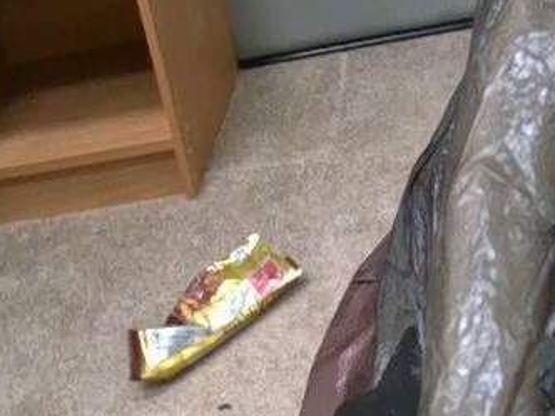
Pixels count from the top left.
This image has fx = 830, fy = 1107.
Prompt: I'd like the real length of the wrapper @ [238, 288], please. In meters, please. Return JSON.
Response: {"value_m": 0.189}

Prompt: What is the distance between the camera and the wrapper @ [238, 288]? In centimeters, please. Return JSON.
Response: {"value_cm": 85.6}

